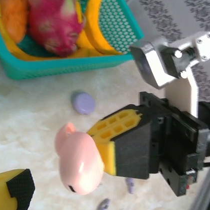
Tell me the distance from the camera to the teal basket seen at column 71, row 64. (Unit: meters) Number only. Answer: 0.323
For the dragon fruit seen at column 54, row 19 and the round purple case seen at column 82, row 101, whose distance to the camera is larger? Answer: round purple case
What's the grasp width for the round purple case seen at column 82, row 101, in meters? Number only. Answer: 0.050
